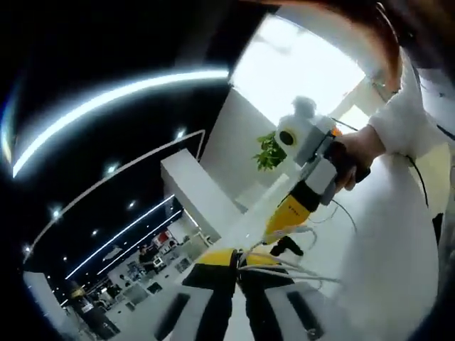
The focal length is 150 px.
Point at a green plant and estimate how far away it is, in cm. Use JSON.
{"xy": [271, 151], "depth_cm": 91.5}
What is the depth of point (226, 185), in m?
3.883
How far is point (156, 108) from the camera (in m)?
1.889
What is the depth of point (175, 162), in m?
2.875
